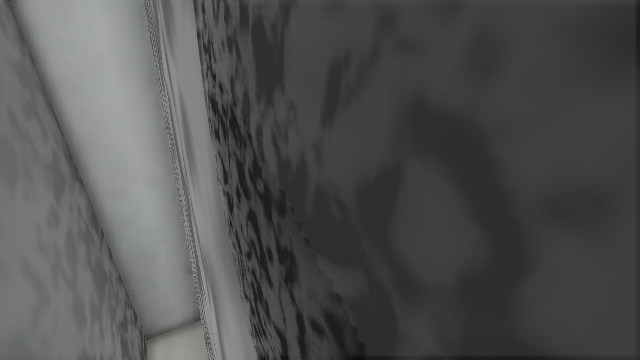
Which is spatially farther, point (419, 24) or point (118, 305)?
point (118, 305)

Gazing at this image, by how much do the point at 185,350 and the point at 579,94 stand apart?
67.9cm

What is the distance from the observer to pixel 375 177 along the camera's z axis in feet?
0.271

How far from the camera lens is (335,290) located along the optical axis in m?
0.118

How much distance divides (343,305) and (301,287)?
4.6cm

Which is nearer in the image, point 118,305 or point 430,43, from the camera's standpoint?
point 430,43

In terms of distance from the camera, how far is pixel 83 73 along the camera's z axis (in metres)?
0.286

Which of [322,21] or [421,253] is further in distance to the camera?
[322,21]

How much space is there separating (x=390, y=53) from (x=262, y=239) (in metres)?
0.176

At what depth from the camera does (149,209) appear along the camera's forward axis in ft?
1.316

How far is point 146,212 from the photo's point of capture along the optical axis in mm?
401

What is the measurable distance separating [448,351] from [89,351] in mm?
345

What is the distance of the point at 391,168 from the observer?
76mm

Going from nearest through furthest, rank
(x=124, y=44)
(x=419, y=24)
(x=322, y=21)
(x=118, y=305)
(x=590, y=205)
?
(x=590, y=205) → (x=419, y=24) → (x=322, y=21) → (x=124, y=44) → (x=118, y=305)

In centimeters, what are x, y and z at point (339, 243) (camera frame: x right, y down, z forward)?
(0.8, 2.5, 10.9)

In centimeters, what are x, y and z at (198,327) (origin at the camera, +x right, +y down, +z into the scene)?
(-25.4, 30.8, 58.0)

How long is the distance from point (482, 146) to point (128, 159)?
40.5 centimetres

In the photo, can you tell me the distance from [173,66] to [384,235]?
0.223ft

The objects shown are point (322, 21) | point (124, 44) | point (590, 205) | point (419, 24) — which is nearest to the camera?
point (590, 205)

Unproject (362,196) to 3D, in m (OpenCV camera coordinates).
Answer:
(0.014, 0.005, 0.090)

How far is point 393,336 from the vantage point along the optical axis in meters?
0.088

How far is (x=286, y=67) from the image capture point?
125mm

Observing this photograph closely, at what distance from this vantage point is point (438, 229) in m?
0.065
